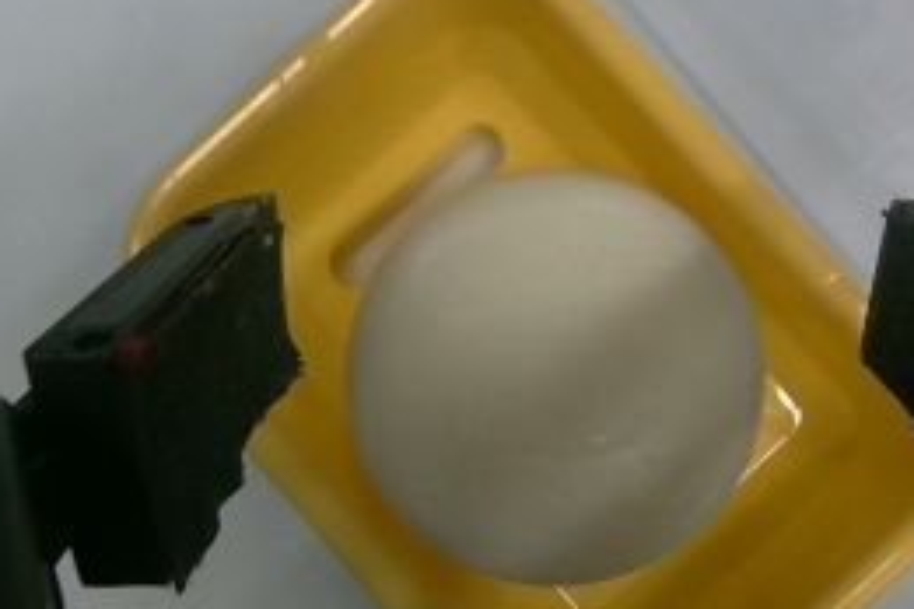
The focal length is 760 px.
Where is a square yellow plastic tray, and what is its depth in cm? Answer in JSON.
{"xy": [474, 47], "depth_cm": 14.8}
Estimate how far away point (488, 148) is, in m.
0.153
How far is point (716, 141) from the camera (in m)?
0.124
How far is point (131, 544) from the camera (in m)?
0.069
